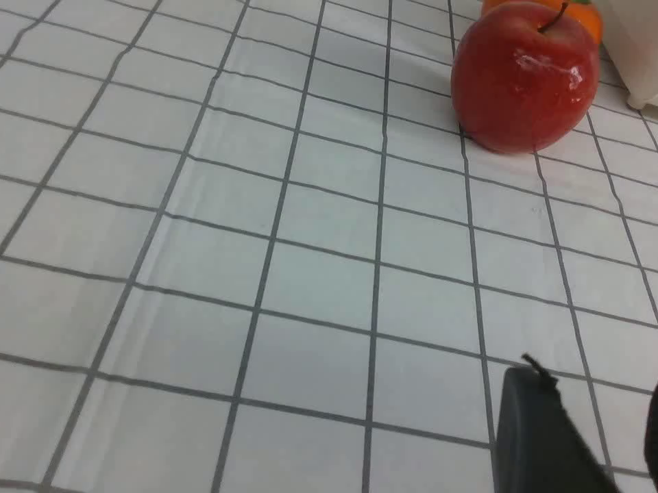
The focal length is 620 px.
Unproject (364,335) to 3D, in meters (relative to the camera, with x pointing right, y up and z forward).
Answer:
(0.014, -0.034, 0.239)

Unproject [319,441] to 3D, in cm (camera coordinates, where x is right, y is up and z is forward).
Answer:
(-0.3, -6.4, 20.3)

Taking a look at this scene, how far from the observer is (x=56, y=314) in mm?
213

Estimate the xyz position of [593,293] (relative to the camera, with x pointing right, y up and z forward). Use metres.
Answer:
(0.126, -0.022, 0.291)

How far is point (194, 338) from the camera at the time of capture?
0.22 meters

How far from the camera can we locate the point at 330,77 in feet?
1.19

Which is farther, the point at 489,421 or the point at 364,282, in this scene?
the point at 364,282

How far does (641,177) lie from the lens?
1.239ft

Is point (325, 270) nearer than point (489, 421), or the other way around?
point (489, 421)

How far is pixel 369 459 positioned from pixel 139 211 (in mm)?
133

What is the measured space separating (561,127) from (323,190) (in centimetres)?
13.9

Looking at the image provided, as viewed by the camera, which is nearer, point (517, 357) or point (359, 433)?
point (359, 433)

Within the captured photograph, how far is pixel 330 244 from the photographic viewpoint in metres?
0.27

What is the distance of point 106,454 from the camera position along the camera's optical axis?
7.30 inches

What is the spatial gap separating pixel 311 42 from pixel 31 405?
271mm

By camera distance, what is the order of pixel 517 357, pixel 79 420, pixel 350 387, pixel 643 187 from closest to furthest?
pixel 79 420
pixel 350 387
pixel 517 357
pixel 643 187

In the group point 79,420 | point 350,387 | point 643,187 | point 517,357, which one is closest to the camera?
point 79,420

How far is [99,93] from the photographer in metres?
0.30

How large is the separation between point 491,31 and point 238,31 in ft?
0.48

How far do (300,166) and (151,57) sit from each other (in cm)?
10.3

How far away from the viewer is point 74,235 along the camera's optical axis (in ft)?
0.78

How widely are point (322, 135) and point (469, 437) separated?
0.17m

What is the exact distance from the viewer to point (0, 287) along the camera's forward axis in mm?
215
